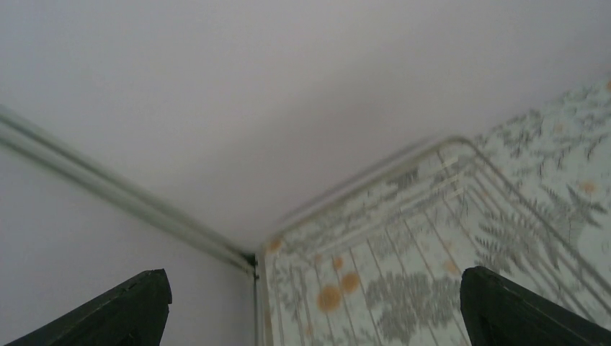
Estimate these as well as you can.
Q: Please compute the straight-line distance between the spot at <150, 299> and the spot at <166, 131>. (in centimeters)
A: 35.3 cm
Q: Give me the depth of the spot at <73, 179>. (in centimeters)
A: 39.6 cm
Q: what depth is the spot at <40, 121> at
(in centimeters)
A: 36.4 cm
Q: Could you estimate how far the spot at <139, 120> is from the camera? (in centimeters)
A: 38.1 cm
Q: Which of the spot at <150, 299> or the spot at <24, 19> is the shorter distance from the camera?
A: the spot at <150, 299>
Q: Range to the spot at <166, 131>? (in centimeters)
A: 39.9 cm
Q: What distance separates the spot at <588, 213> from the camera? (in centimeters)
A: 35.0 cm
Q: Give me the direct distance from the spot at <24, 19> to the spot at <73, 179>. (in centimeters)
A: 18.8 cm
